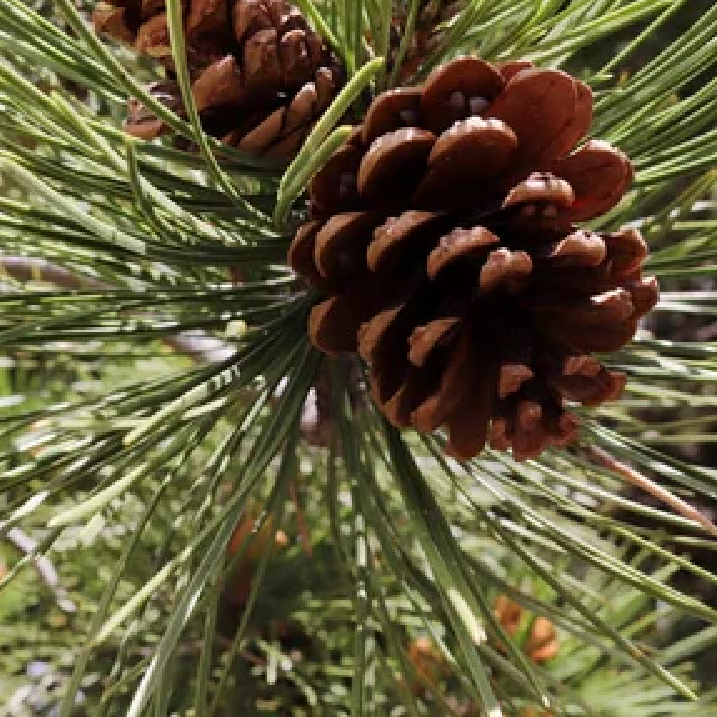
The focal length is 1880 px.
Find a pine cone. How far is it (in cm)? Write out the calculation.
Pixel: (478, 258)
Edges: (453, 63), (503, 448)
Span in pixels = sqrt((503 - 453)**2 + (448 - 63)**2) = 388 px
True span ~ 7.0 cm
Distance = focal length * true span / span in pixels = 1880 * 7.0 / 388 = 33.9 cm
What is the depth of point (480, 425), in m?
0.34
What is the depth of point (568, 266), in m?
0.34
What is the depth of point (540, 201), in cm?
33.3
